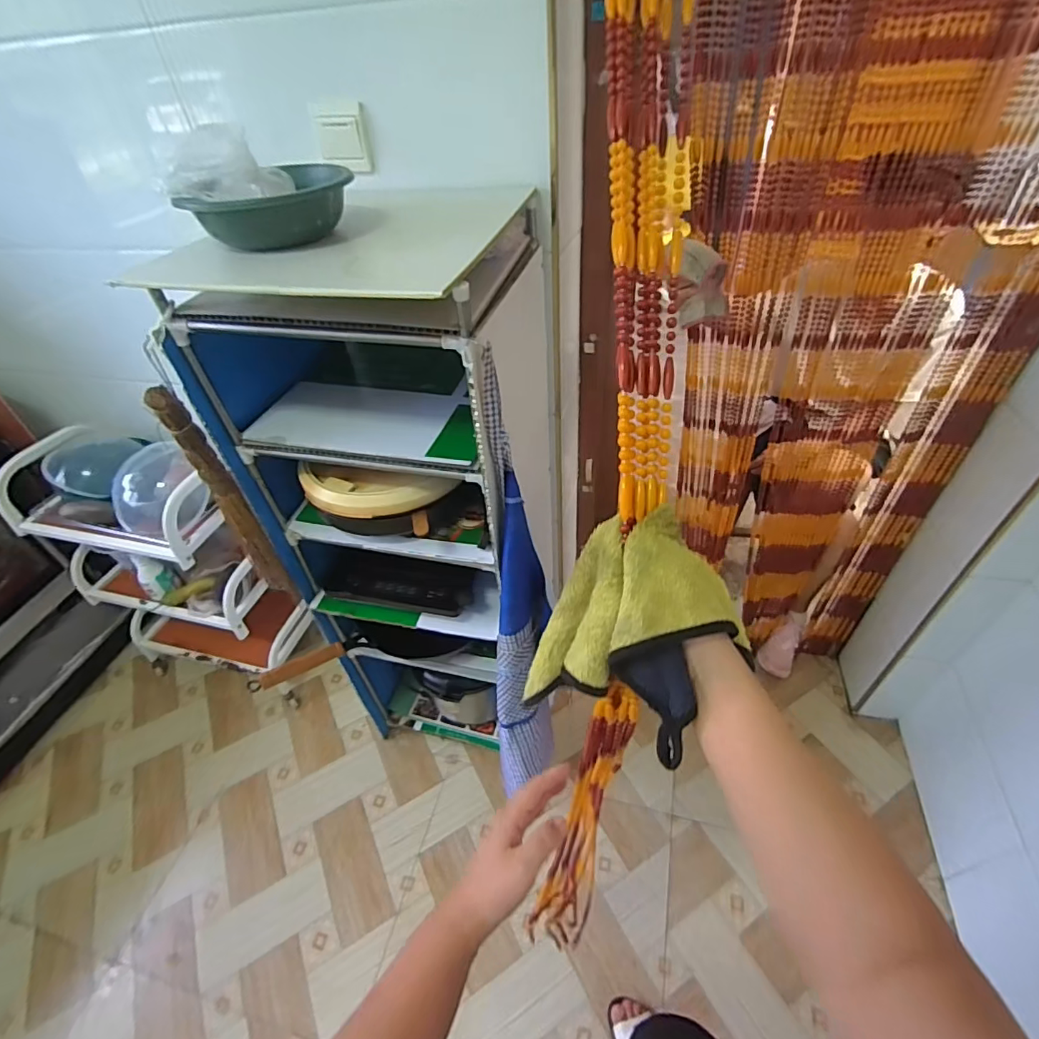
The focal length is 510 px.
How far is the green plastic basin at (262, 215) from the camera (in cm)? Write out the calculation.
Opposite edges: (197, 221), (354, 176)
Real size ≈ 21.4 cm
Size in the image = √((354 - 197)² + (221 - 176)²) = 163 px
Depth = focal length × real size / size in the image = 510 × 21.4 / 163 = 67.0 cm
